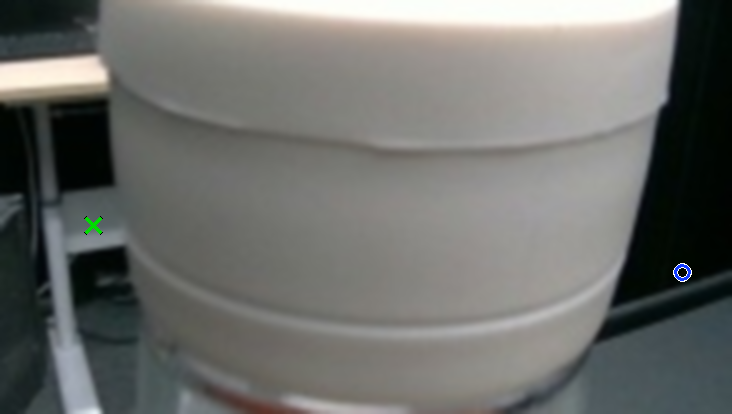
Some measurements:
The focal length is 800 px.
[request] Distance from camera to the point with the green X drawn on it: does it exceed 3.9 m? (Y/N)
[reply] N.
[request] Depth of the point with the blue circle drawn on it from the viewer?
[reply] 1.37 m.
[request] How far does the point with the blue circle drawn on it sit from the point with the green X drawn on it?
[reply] 1.25 m.
